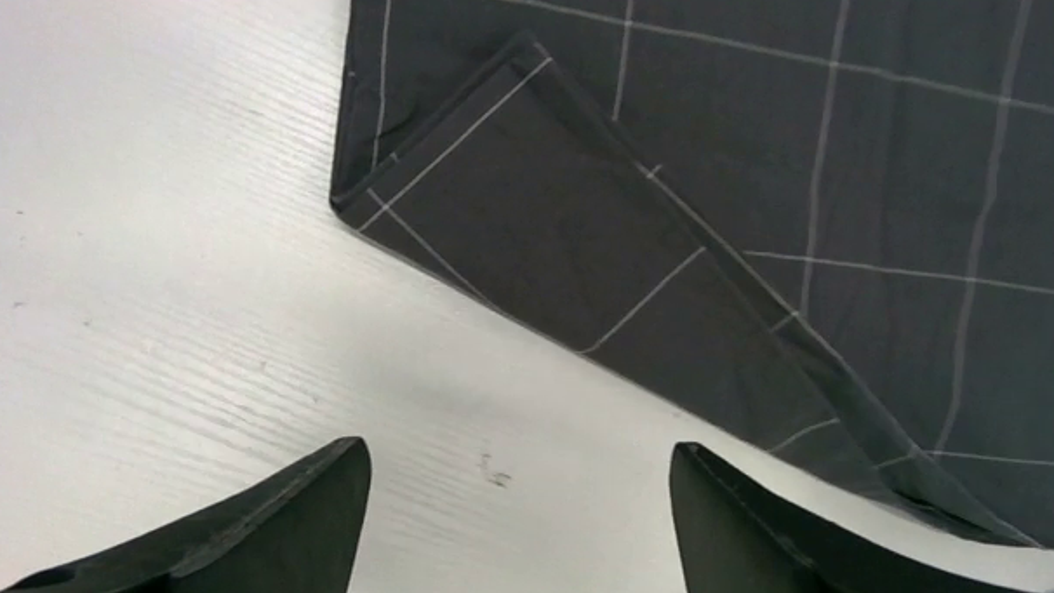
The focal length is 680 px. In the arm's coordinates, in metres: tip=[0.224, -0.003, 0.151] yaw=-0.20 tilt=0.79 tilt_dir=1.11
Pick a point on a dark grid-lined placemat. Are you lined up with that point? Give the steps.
Dark grid-lined placemat: pixel (877, 119)
Spot straight below the gripper: (448, 372)
Error right in the image ≈ 0.191 m
Error up in the image ≈ 0.112 m
Image right, in the arm's axes = (cos(yaw), sin(yaw)) = (cos(-0.20), sin(-0.20)) = (0.980, -0.199)
Image up, in the arm's axes = (-sin(yaw), cos(yaw)) = (0.199, 0.980)
Move = error right × image right + error up × image up = 0.191 × (0.980, -0.199) + 0.112 × (0.199, 0.980) = (0.209, 0.072) m
Target = tip + move = (0.224, -0.003) + (0.209, 0.072) = (0.433, 0.069) m
Length of the move = √(0.209² + 0.072²) = 0.221 m
Lined up (within 0.02 m)? 0.221 ≥ 0.02, so no
